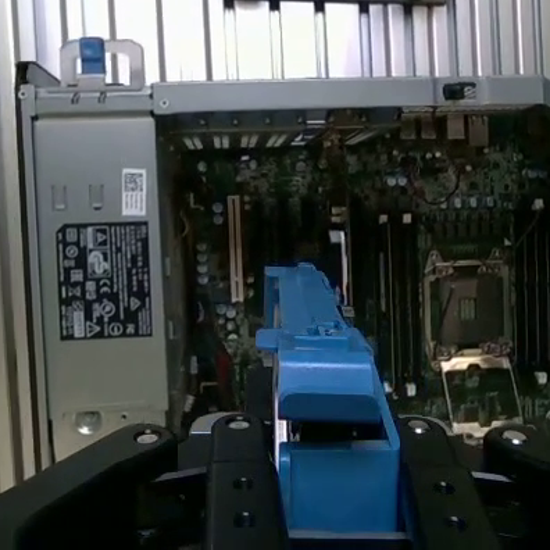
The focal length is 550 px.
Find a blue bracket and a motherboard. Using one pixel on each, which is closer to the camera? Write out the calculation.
Blue bracket: pixel (339, 486), depth ≈ 10.5 cm
Motherboard: pixel (431, 222), depth ≈ 46.5 cm
Comparison: 10.5 < 46.5
Closer: blue bracket
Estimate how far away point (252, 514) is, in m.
0.09
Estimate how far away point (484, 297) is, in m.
0.47
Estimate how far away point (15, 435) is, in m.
0.47
